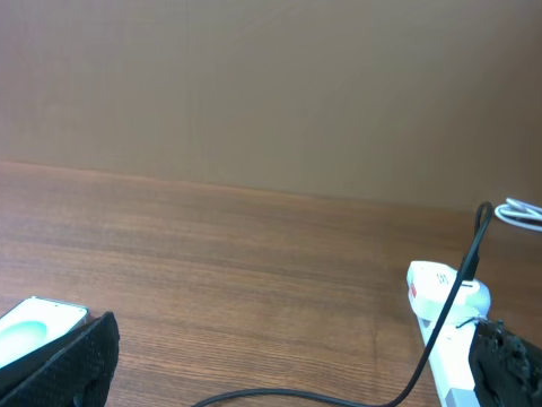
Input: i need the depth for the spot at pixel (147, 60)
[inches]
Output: 23.0 in
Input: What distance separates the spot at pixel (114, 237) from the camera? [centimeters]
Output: 47.8 cm
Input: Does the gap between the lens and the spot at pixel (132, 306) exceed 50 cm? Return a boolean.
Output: False
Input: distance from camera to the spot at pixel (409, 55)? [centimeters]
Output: 52.5 cm
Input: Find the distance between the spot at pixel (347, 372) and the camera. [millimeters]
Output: 306 mm
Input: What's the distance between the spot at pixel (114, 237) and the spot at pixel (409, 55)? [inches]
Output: 19.0 in
